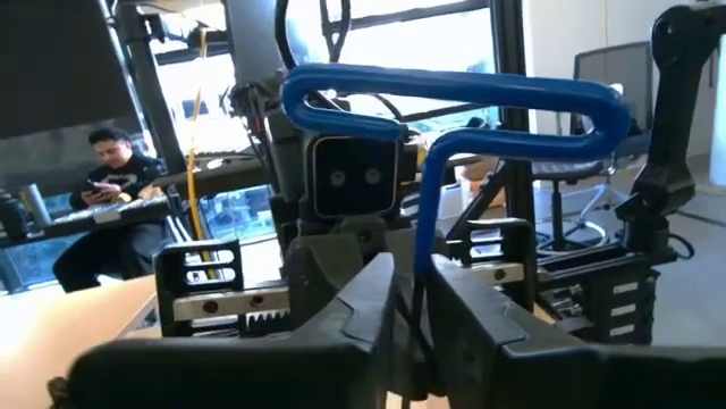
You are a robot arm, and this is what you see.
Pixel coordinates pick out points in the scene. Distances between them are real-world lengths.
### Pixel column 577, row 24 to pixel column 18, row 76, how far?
about 4.04 m

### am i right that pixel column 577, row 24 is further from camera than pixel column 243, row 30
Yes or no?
yes

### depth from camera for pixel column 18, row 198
about 1.72 m

